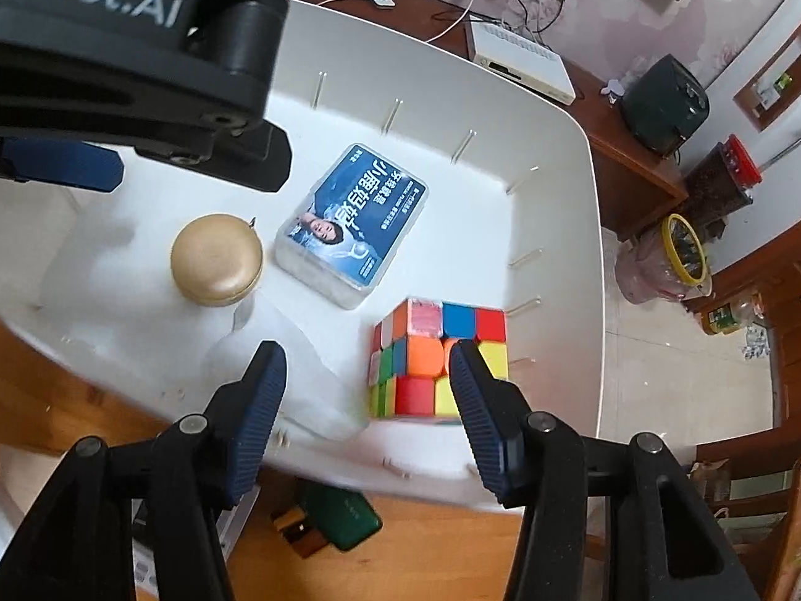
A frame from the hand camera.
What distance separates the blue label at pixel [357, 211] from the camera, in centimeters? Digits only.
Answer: 20.3
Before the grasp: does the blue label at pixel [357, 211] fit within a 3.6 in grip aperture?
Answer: Yes
